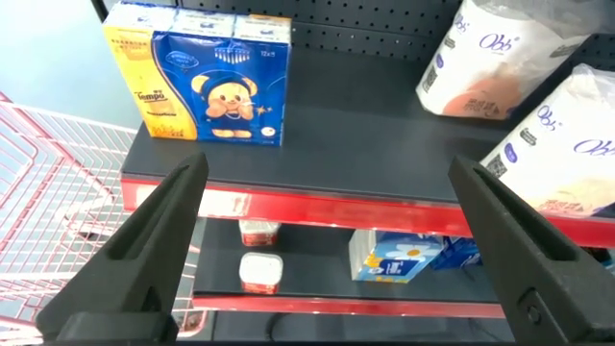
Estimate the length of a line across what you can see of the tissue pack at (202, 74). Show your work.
Real span ~ 16.0 cm
Edge pixels: (120, 67), (286, 82)
Span in the image = sqrt((286 - 120)**2 + (82 - 67)**2) = 167 px
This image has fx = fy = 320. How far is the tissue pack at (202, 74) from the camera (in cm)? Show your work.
Distance from the camera = focal length * real span / span in the image = 320 * 16.0 / 167 = 30.7 cm
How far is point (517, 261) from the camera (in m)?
0.085
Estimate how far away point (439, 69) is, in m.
0.427
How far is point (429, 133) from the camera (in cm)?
45.2
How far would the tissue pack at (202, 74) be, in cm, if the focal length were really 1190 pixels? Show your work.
Distance from the camera = focal length * real span / span in the image = 1190 * 16.0 / 167 = 114.0 cm
